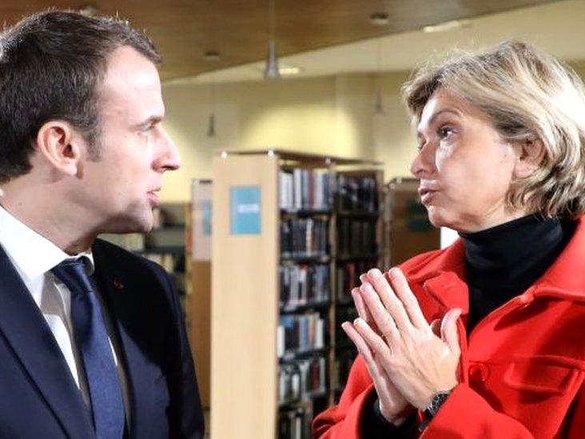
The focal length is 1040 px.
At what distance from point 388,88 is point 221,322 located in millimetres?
9365

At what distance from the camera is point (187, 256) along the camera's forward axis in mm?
13222

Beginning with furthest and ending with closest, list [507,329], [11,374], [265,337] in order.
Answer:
[265,337] > [507,329] > [11,374]

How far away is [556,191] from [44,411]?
1.00 metres

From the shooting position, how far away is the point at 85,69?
169 centimetres

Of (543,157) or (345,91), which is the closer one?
(543,157)

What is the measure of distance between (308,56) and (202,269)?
186 inches

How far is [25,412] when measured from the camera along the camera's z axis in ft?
5.09

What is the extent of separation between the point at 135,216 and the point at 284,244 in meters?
6.55

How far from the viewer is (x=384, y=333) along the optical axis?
1832mm

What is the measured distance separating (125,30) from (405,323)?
701mm

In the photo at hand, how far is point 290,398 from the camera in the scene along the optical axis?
818 centimetres

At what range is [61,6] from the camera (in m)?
9.81

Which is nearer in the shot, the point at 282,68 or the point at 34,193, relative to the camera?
the point at 34,193

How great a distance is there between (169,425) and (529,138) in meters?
0.83

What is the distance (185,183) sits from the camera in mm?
17999

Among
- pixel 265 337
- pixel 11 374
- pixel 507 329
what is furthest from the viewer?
pixel 265 337

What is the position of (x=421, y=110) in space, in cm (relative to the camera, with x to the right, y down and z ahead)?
(26, -22, 210)

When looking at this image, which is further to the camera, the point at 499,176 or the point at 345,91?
the point at 345,91

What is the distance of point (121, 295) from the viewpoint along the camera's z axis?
5.95 feet

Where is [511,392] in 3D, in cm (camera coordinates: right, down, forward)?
(39, 30, 182)

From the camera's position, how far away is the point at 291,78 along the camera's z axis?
17.2 m

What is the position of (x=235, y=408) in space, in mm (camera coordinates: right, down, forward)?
(-433, 1429, 7859)
